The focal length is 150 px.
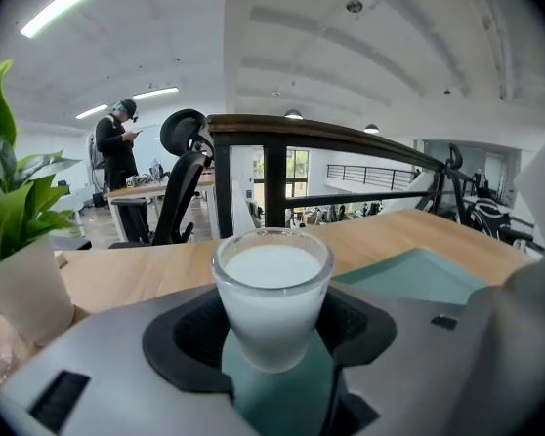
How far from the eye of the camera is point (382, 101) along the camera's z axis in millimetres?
3863

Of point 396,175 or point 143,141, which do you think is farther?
point 396,175

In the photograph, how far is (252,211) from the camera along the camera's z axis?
8.74 metres

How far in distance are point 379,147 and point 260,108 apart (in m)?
6.65

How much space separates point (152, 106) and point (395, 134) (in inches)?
340.92

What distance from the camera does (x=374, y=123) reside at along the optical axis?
16.007ft

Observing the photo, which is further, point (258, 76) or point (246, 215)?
point (258, 76)

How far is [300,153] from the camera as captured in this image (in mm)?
7990

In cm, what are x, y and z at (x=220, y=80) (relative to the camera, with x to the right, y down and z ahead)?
(-159.3, -419.9, 333.5)

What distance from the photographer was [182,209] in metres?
0.72

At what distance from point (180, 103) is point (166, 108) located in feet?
1.55

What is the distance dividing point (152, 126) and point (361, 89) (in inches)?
272.29

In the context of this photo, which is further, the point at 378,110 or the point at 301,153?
the point at 301,153

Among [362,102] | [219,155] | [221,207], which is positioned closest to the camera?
[219,155]

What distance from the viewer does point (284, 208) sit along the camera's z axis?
44.7 centimetres

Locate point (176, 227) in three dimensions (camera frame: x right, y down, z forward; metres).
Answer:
(-0.512, 0.055, 0.706)

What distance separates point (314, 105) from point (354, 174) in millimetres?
3829

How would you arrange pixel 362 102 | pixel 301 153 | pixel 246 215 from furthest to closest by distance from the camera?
pixel 301 153 → pixel 362 102 → pixel 246 215

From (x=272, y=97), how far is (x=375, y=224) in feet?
19.93

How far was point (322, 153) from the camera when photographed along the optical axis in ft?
25.54

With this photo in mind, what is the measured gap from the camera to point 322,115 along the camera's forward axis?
19.172ft

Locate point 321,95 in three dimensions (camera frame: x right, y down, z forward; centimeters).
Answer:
(177.8, -438.2, 417.8)

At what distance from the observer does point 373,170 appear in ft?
18.62
